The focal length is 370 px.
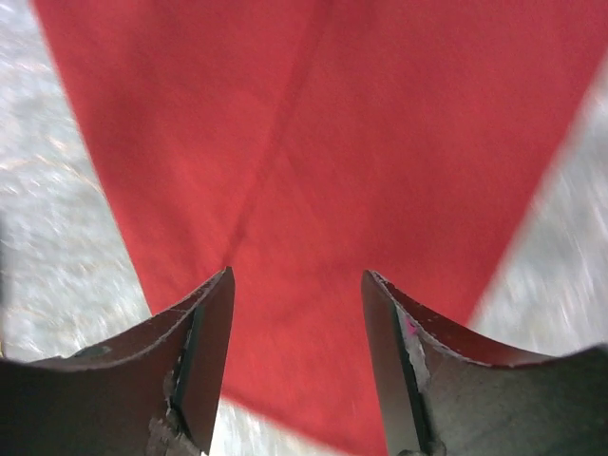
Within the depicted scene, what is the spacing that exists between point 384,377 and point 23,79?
368 millimetres

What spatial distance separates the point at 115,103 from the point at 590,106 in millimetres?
322

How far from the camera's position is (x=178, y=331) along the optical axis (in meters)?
0.088

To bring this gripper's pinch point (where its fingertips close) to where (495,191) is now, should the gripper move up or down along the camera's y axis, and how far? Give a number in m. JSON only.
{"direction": "up", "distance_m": 0.044}

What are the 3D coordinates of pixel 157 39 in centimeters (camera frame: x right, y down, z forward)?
(-10.8, -14.1, 27.4)

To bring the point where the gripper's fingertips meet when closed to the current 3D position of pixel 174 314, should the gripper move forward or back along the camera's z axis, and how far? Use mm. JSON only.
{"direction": "back", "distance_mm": 50}

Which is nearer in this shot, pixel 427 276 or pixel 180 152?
pixel 427 276

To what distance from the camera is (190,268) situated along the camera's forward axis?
11.23 inches

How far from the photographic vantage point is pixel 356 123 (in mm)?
244

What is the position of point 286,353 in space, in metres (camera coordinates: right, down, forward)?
(-0.012, 0.092, 0.272)

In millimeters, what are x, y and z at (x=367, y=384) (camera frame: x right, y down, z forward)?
(45, 109, 259)

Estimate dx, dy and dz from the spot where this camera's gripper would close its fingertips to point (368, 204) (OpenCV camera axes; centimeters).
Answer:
(4.6, -3.7, 9.8)

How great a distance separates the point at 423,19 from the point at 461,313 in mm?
187

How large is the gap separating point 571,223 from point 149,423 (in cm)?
24.4

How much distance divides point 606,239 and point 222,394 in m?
0.280

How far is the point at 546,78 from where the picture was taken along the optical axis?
0.704 ft

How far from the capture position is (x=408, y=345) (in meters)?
0.086

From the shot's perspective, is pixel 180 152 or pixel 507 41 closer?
pixel 507 41

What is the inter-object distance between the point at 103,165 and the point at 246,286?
0.153m

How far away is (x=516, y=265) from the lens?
22.8 cm

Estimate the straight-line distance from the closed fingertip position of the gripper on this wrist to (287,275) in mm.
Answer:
118

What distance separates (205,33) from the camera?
0.264m

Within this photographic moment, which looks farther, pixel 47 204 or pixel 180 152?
pixel 47 204

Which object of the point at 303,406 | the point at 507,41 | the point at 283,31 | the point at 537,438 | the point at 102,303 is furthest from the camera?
the point at 102,303

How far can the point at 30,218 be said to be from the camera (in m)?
0.321

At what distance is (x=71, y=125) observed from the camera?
302mm

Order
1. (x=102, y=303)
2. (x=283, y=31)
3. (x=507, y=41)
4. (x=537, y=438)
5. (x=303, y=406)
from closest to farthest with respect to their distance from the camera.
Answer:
(x=537, y=438) < (x=507, y=41) < (x=283, y=31) < (x=303, y=406) < (x=102, y=303)
